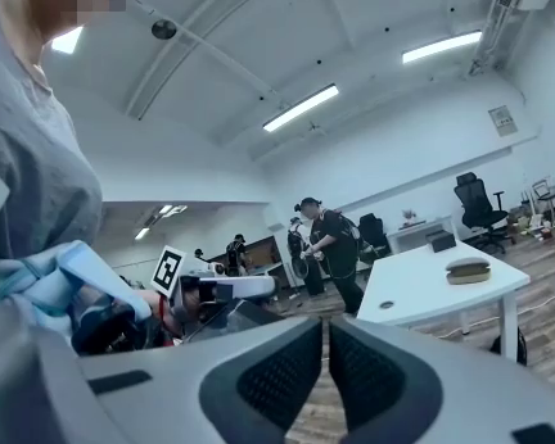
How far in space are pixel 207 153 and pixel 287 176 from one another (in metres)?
1.82

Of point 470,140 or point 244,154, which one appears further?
point 244,154

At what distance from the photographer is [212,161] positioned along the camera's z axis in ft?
11.14

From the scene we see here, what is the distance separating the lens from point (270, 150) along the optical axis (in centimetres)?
408.9

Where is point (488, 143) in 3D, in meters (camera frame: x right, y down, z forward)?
(3.623, -1.440, 2.006)

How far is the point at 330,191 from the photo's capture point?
3.87 meters

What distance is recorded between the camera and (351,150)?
11.635 feet

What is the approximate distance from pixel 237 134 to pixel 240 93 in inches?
32.12

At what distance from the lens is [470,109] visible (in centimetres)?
211.2

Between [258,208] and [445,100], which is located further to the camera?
[258,208]

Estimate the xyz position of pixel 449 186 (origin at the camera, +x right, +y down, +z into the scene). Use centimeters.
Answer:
(303.8, -65.0, 260.2)

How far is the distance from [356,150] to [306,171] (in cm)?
116.6

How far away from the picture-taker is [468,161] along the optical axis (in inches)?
90.57

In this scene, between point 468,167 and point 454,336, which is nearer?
point 454,336

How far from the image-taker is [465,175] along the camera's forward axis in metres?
2.07

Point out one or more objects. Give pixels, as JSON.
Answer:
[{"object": "glasses case", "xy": [466, 271]}]

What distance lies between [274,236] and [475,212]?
4043 mm

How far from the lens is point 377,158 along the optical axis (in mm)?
3281
